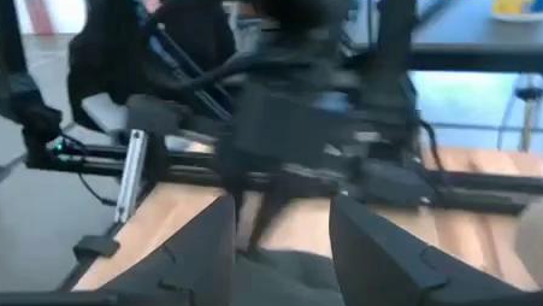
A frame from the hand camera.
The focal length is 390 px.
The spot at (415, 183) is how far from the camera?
Around 55.7 cm

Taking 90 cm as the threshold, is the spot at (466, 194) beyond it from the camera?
No

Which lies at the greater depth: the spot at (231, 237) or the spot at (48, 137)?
The spot at (48, 137)

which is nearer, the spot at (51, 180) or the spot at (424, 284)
The spot at (424, 284)

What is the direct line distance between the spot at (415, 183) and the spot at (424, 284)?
Around 52.5 cm

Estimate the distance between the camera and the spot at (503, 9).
Around 88.4 cm

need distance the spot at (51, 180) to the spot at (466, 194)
Around 222.1 cm

